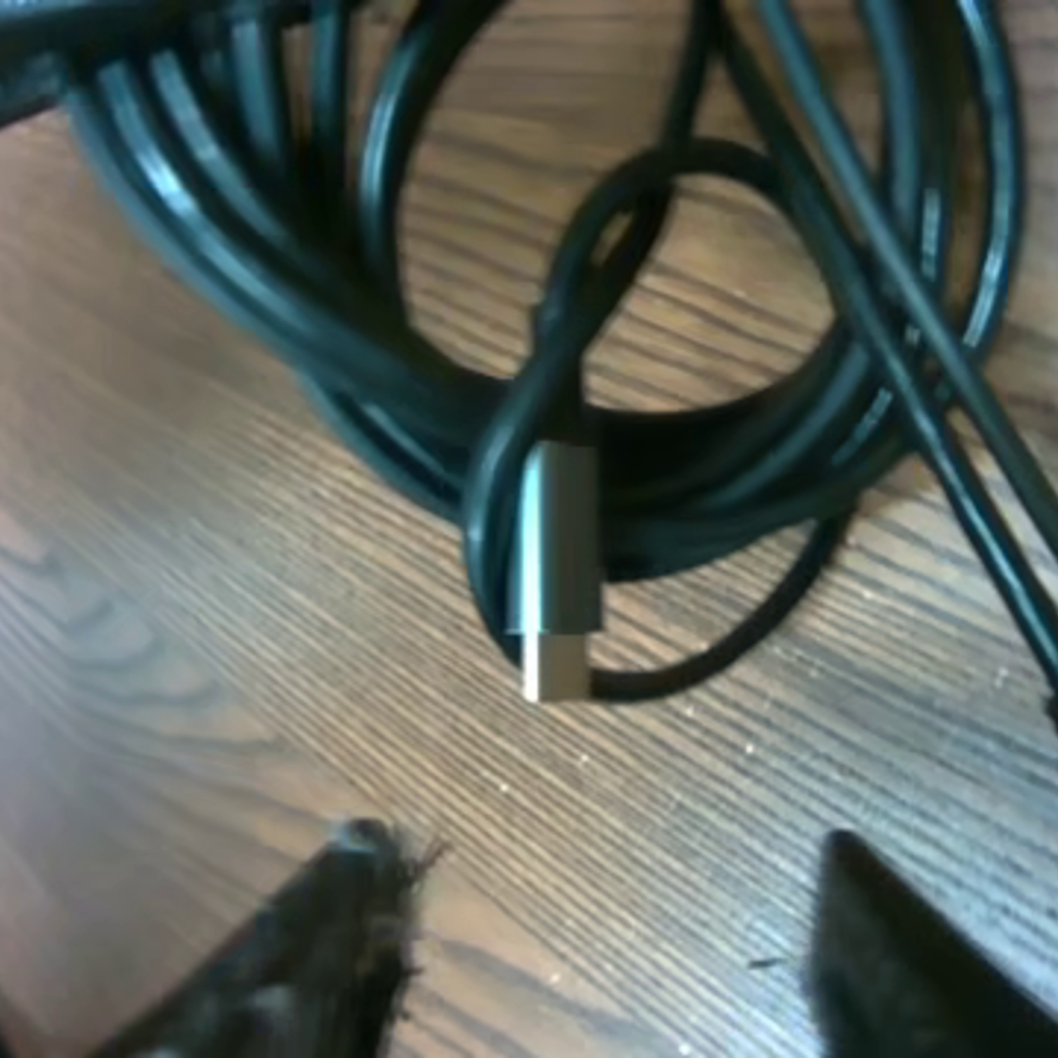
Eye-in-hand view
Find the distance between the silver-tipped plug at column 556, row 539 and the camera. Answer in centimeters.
It's 10.5 centimeters away.

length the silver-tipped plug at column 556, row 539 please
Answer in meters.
Roughly 0.029 meters.

